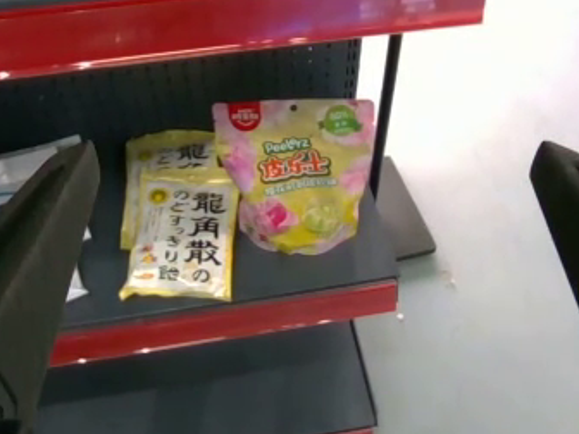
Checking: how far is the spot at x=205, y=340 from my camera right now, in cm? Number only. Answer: 71.4
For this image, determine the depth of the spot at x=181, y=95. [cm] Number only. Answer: 83.0
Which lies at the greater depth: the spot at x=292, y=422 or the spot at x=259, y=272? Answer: spot at x=292, y=422
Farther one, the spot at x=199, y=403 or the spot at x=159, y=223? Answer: spot at x=199, y=403
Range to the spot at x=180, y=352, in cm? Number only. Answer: 110.5
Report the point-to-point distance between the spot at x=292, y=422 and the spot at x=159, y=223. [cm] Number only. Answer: 50.8
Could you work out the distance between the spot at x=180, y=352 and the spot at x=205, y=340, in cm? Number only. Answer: 42.0
